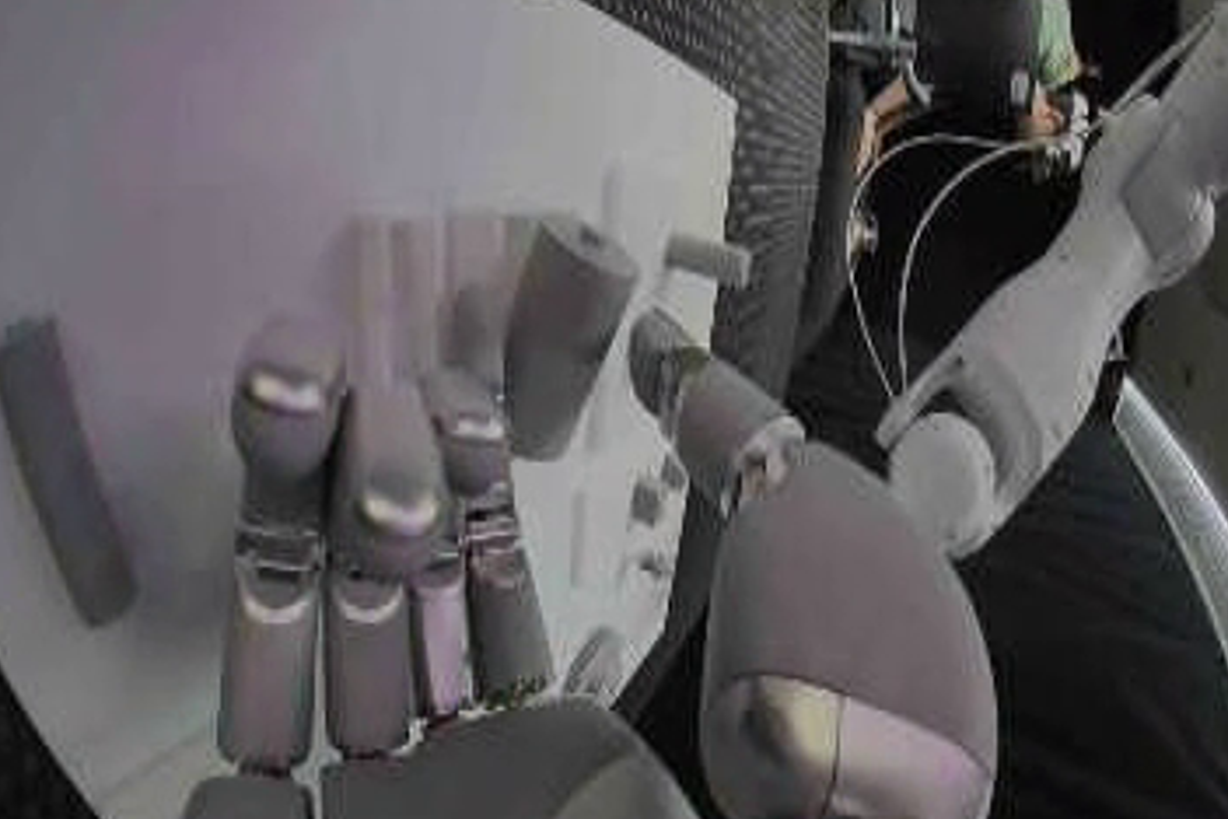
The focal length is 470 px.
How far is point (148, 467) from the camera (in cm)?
8.1
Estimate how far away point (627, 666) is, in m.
0.379
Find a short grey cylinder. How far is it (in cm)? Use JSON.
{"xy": [579, 281], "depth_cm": 13.0}
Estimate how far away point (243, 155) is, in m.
0.083
